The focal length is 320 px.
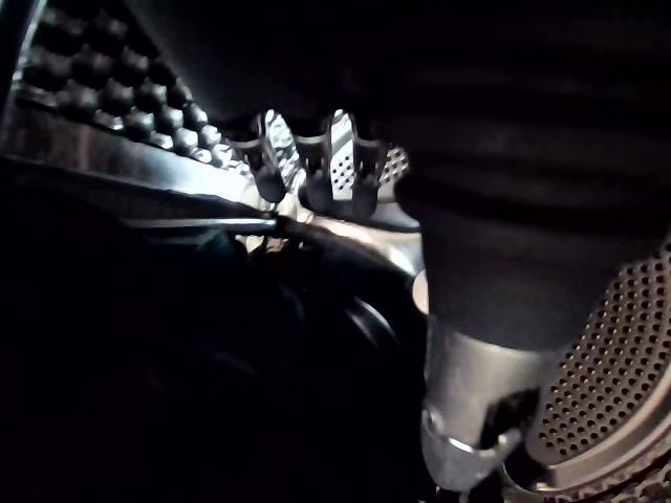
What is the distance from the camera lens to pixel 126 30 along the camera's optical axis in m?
0.127

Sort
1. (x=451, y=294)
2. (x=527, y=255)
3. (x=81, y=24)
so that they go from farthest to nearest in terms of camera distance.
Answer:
(x=81, y=24) > (x=451, y=294) > (x=527, y=255)

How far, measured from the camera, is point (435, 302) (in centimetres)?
8.4

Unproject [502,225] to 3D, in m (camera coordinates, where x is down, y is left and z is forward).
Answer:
(-0.006, -0.027, 0.053)

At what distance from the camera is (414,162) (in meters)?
0.060

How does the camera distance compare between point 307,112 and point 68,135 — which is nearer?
point 307,112

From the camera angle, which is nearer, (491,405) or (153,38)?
(153,38)

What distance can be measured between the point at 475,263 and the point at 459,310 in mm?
12

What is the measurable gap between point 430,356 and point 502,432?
0.036m

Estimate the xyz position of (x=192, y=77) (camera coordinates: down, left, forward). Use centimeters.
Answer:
(-4.0, 3.3, 6.9)

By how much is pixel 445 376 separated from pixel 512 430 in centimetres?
3.3

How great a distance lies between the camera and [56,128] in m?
0.133

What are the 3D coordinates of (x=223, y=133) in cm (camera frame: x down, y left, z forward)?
(-4.5, 4.2, 11.1)

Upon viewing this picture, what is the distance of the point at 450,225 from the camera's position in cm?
8.1

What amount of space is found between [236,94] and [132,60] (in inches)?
4.35

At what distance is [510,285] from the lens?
0.203 feet

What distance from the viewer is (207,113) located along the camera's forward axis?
82mm

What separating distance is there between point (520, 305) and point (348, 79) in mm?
56

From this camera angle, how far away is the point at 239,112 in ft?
0.250

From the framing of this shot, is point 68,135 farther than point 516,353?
Yes

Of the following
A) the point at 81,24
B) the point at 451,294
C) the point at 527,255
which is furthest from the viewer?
the point at 81,24

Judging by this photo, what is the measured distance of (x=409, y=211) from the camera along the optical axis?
7.1cm

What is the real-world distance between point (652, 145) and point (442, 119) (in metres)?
0.029
